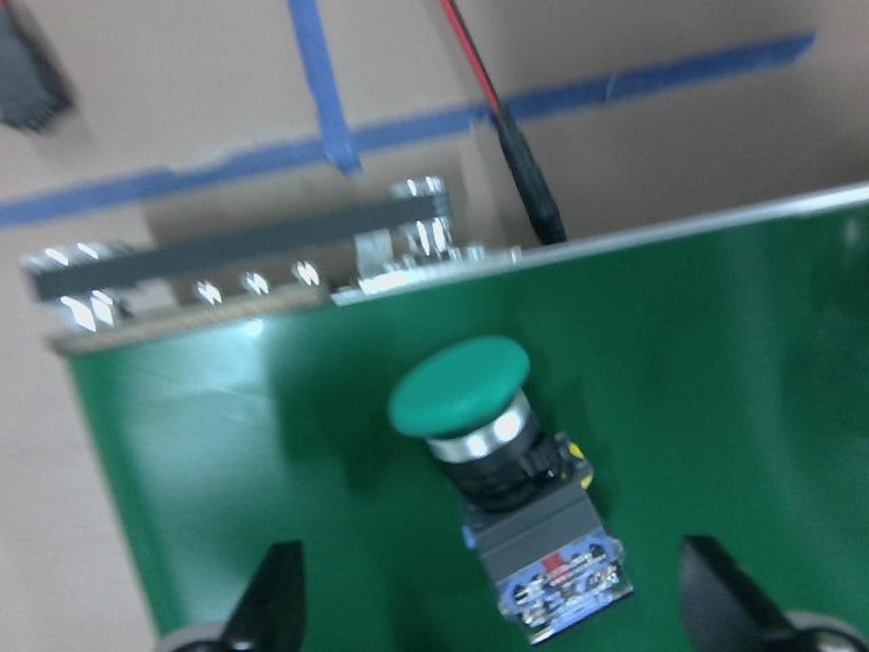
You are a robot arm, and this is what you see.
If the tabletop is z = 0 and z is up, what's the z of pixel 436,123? 0 millimetres
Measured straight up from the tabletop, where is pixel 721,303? 76 millimetres
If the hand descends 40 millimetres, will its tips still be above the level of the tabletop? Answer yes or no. yes
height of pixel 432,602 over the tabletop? 77 millimetres
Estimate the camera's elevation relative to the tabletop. 248 millimetres
